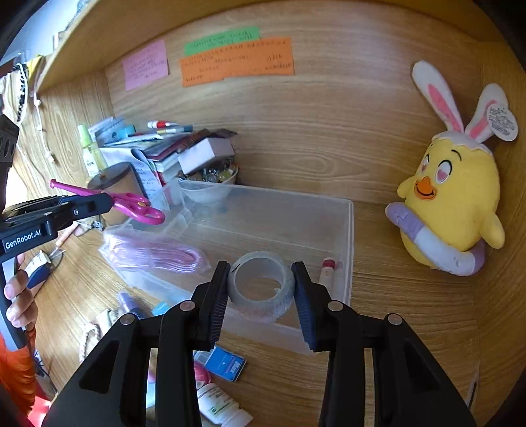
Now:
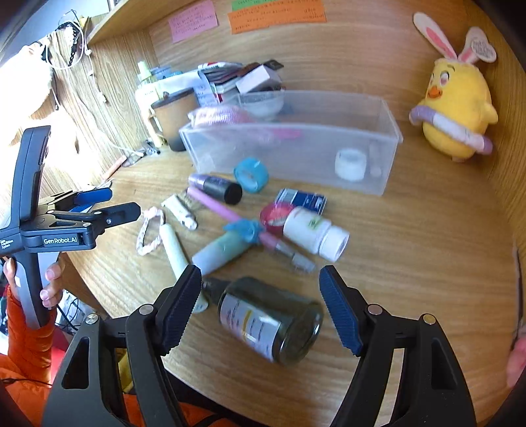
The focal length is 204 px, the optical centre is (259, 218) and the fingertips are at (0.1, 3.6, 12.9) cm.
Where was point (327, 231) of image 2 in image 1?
[229, 421]
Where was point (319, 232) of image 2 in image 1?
[221, 420]
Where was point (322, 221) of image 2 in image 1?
[226, 409]
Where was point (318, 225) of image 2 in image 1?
[220, 412]
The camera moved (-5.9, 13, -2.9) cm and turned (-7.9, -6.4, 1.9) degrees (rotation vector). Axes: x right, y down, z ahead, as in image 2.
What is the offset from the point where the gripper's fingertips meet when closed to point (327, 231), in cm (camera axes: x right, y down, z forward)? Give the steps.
Match in image 1: (229, 421)
Lens distortion: too large to triangulate
Depth by eye ~ 14.6 cm
Right of the camera ~ 5.1 cm
Down from the camera ~ 0.9 cm
Offset = (right, down, depth) - fingertips = (5.1, 0.9, 14.6) - (0.1, 3.6, 12.9) = (5.0, -2.7, 1.7) cm
Between the fingers? no
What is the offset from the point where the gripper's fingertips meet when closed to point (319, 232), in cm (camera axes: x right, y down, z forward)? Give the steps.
Match in image 1: (221, 420)
Lens distortion: too large to triangulate
Depth by eye ~ 14.7 cm
Right of the camera ~ 4.5 cm
Down from the camera ~ 1.1 cm
Offset = (right, down, depth) - fingertips = (4.5, 1.1, 14.7) - (0.1, 3.6, 12.9) = (4.4, -2.5, 1.8) cm
Between the fingers? no
